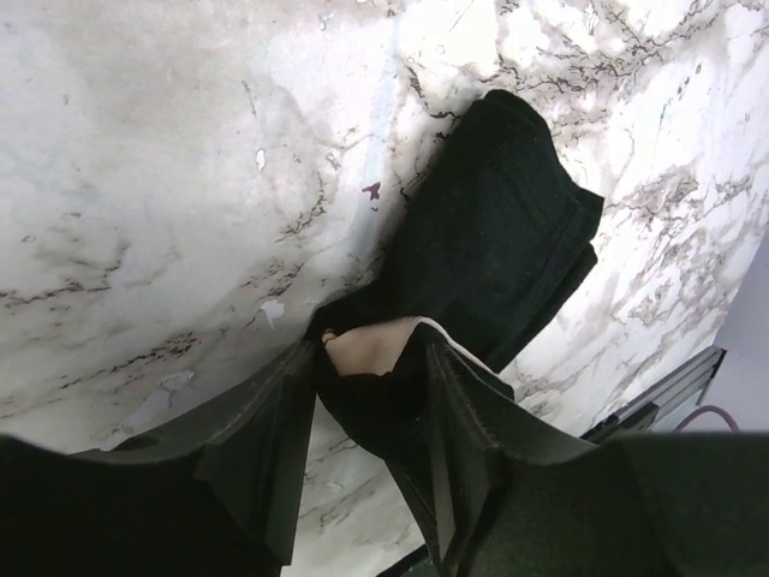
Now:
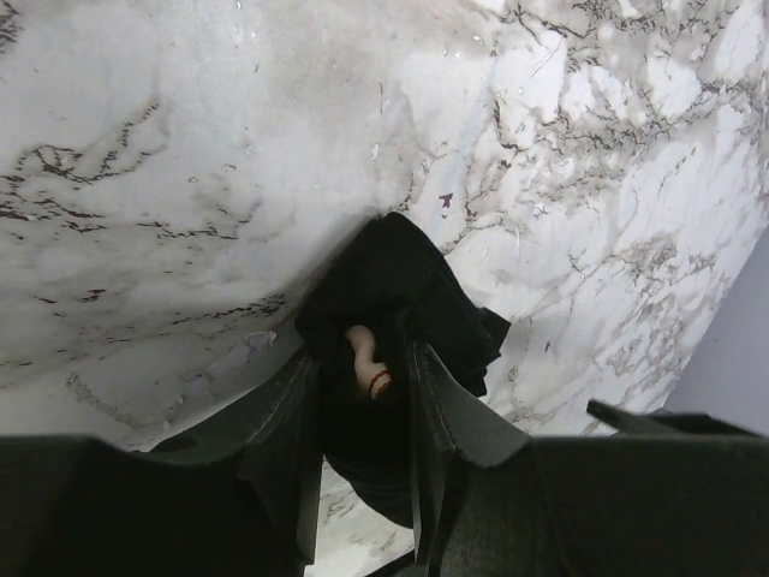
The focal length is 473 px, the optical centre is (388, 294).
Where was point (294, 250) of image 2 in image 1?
[189, 284]
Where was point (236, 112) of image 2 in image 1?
[57, 155]
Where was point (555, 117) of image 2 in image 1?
[497, 69]
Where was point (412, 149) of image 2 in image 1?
[310, 146]
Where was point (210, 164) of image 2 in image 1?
[45, 217]
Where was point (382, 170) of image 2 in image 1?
[276, 176]
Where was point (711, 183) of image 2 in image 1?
[731, 99]
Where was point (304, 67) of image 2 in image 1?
[132, 85]
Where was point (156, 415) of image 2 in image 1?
hidden
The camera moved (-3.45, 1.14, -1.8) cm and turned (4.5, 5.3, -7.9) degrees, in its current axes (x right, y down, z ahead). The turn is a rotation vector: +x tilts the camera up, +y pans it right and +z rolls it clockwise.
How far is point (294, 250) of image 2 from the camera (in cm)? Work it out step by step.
Match in image 1: (189, 284)
Lens distortion: small
With the camera's turn undone = (189, 284) rotated by (-4.5, -5.3, 7.9) degrees = (136, 290)
Shift in x = 136 - 294 = -158 px
Pixels from centre = 136 - 388 = -252 px
Depth = (focal length · move right - pixels from centre · move ahead) / shift = (473 · (-3.45) - (-252) · (-1.8)) / (-158) = (-1631.85 - 453.6) / (-158) = -2085.45 / (-158) = 13.2 cm
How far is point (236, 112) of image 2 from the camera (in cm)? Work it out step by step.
Match in image 1: (57, 155)
Lens distortion: small
With the camera's turn undone = (57, 155) rotated by (-4.5, -5.3, 7.9) degrees = (18, 137)
Shift in x = 18 - 236 = -218 px
Pixels from centre = 18 - 388 = -370 px
Depth = (focal length · move right - pixels from centre · move ahead) / shift = (473 · (-3.45) - (-370) · (-1.8)) / (-218) = (-1631.85 - 666) / (-218) = -2297.85 / (-218) = 10.5 cm
